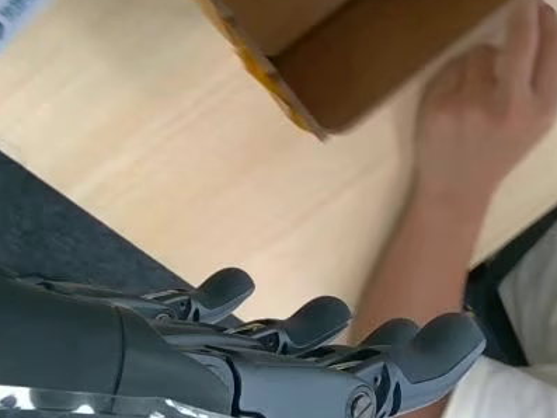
How far apart, point to point, are the box at <382, 2> and the surface at <62, 118>? Tell me briefly.
=> It's about 19.5 centimetres.
Say the depth of the box at <382, 2>. Tell me briefly.
=> The depth is 25.8 centimetres.
How far is the surface at <191, 264> from where the picture was taken? Tell me briefly.
=> I'd say 46.3 centimetres.
